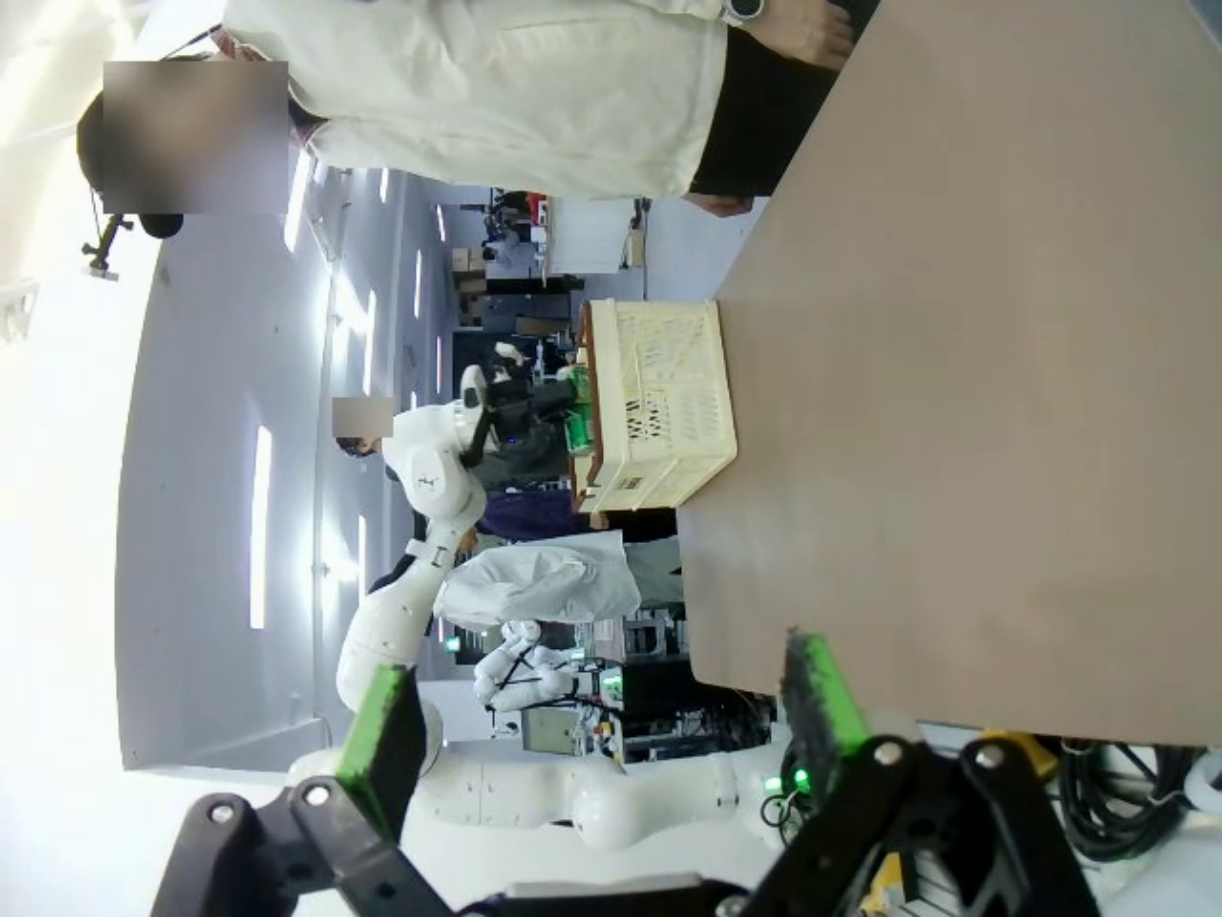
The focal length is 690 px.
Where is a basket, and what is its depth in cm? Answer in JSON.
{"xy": [659, 402], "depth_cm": 96.3}
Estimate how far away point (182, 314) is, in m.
2.48
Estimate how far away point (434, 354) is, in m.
5.63
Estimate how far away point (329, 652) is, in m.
4.13
